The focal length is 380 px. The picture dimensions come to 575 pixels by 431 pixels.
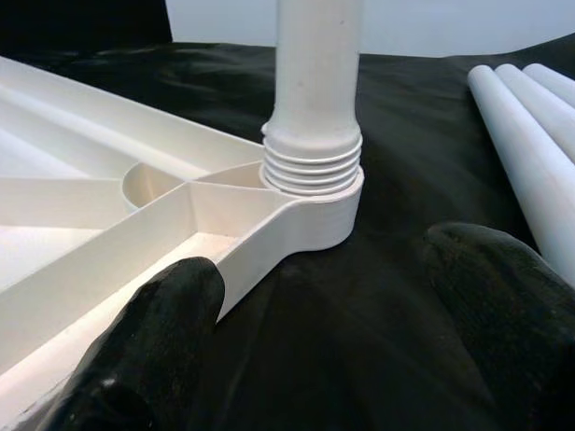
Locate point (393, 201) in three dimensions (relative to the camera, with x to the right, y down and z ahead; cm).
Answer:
(7.0, -0.9, 24.9)

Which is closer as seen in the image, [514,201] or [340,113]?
[340,113]

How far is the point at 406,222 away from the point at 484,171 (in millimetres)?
113

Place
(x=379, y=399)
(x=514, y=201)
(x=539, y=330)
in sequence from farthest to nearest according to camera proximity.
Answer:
(x=514, y=201) > (x=379, y=399) > (x=539, y=330)

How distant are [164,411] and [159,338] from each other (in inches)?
0.46

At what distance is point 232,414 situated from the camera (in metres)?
0.131

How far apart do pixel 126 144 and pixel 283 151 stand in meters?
0.161

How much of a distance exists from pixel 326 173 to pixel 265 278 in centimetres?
5.8

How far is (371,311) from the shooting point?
17.3cm

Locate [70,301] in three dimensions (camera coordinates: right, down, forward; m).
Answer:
(-0.090, 0.036, 0.158)

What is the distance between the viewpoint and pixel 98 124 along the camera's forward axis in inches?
12.09

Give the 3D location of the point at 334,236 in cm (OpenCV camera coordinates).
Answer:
(2.5, 1.1, 20.1)

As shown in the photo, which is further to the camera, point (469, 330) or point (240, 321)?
point (240, 321)

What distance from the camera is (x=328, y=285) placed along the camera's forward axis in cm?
18.5

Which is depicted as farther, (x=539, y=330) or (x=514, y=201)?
(x=514, y=201)

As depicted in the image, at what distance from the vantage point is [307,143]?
17.5 centimetres

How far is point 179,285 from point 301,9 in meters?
0.119

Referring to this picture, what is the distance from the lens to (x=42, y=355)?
0.151m

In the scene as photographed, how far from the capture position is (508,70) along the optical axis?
413 millimetres

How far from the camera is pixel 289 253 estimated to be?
0.198m

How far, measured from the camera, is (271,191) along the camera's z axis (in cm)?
18.9

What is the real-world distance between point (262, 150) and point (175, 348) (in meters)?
0.162

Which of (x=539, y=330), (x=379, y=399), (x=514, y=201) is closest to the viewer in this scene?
(x=539, y=330)
